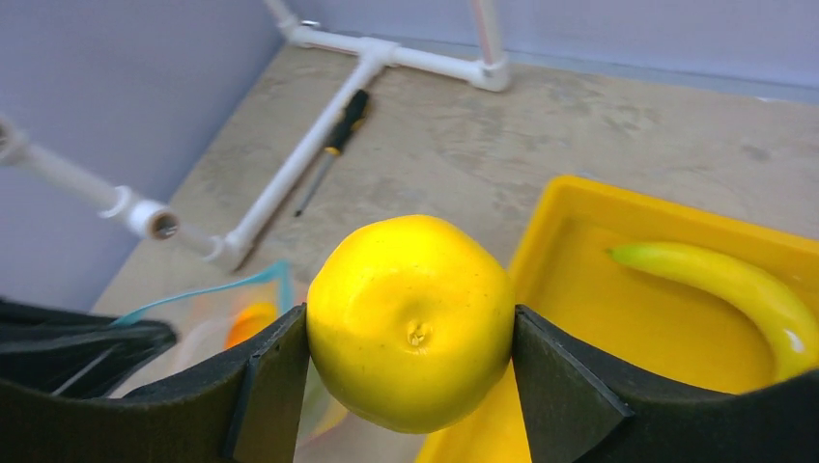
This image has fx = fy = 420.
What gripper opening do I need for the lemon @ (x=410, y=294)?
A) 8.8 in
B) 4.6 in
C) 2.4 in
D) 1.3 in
C

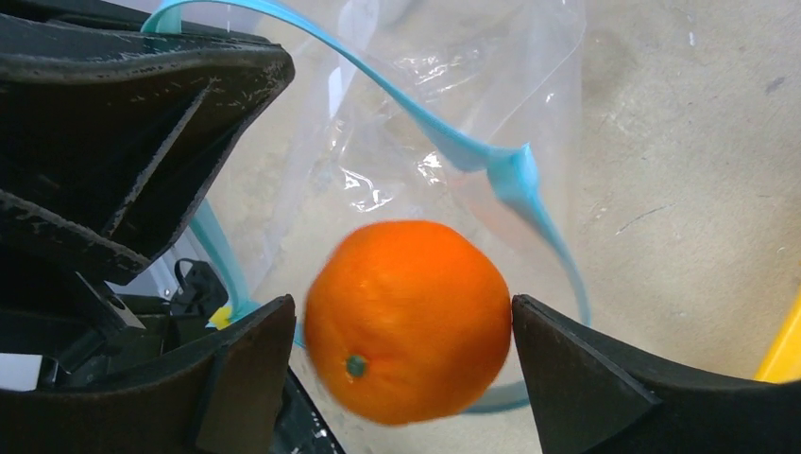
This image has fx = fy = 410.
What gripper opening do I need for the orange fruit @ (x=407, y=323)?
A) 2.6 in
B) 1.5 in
A

